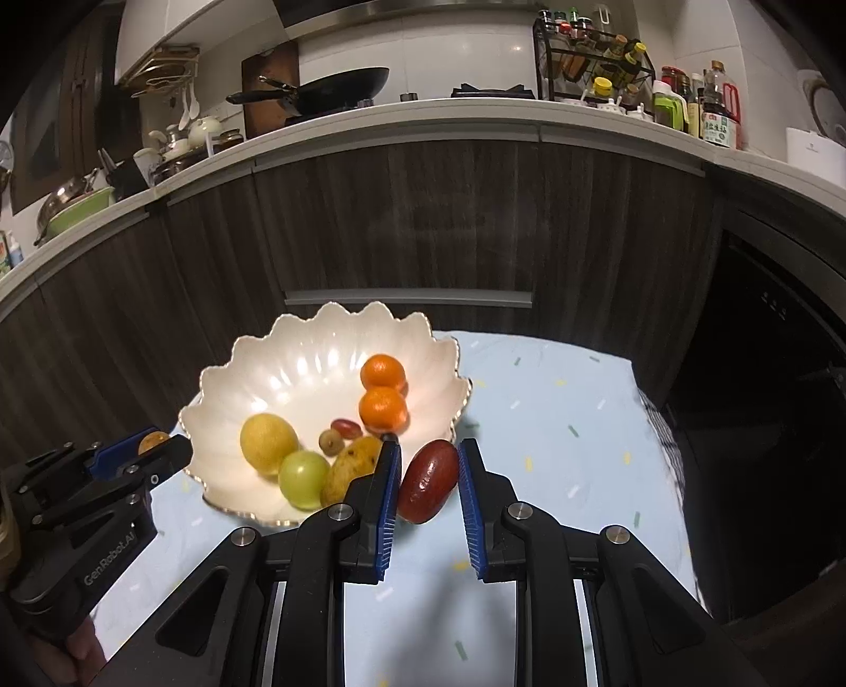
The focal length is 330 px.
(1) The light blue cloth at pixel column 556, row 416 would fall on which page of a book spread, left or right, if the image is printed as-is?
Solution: Right
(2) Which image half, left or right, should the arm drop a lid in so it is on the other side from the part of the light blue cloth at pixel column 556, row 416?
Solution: Left
